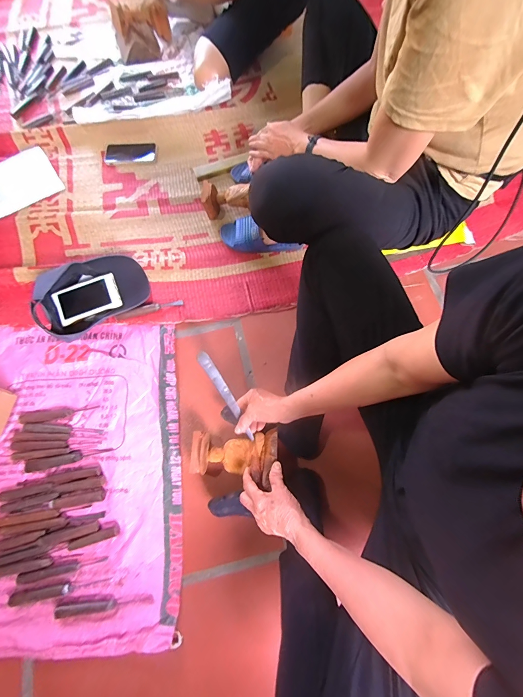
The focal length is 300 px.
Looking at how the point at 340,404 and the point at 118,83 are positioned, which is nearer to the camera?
the point at 340,404

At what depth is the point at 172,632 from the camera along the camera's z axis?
550 mm

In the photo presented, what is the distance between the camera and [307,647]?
413 millimetres

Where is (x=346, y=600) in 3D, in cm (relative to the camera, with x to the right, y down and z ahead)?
(11.0, 32.5, 39.2)

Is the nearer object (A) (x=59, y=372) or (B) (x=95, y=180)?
(A) (x=59, y=372)

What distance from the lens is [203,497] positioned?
633 millimetres

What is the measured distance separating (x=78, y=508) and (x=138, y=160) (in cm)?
97.2

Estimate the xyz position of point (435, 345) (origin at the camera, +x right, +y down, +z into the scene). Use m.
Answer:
(0.165, -0.003, 0.289)

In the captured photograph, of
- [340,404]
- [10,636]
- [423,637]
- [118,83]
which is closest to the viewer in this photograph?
[423,637]

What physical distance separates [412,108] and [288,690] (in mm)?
793

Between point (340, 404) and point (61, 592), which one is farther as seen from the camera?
point (61, 592)

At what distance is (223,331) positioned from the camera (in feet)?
2.487

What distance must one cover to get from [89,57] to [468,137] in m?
1.256

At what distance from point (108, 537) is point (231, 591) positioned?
26.2 cm

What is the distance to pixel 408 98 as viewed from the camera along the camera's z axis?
418 millimetres

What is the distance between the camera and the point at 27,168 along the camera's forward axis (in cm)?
89.8

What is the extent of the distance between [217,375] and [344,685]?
0.447 metres

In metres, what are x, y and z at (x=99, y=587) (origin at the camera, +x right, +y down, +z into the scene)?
(-0.310, 0.458, 0.584)

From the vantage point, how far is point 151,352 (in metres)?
0.727

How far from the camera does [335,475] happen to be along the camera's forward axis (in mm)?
645

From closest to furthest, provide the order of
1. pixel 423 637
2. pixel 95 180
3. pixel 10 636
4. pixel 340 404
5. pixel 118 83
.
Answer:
pixel 423 637
pixel 340 404
pixel 10 636
pixel 95 180
pixel 118 83

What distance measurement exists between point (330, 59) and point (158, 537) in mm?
1111

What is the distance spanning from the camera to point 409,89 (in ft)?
1.341
